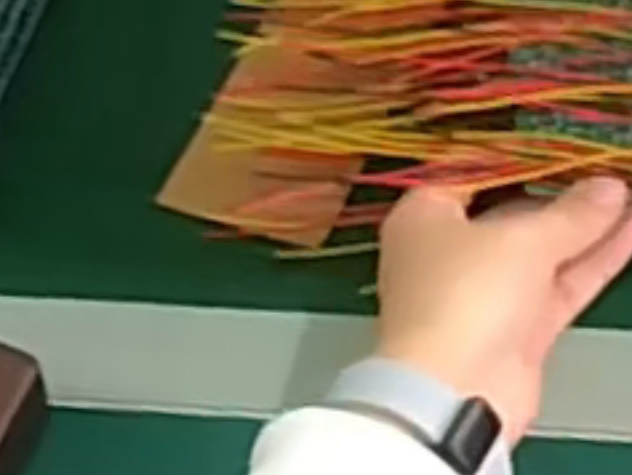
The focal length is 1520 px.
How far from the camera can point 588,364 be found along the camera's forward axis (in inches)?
19.42

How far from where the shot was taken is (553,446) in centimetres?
48.0

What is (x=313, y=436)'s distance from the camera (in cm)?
38.3

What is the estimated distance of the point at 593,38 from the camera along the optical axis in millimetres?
551

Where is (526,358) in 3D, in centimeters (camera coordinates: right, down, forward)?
(5.8, 3.4, 42.9)

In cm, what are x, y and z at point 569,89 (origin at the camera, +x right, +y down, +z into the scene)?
(8.9, -5.2, 53.4)

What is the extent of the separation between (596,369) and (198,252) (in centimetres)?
14.5

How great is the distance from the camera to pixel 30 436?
0.483 m

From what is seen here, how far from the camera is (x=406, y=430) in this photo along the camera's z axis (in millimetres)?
387

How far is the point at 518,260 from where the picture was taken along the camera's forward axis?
439 mm

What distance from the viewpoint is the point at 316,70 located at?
55.9cm

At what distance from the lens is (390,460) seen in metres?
0.379

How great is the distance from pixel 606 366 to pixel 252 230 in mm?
135

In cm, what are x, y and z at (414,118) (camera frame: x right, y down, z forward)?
(3.4, -4.1, 52.7)
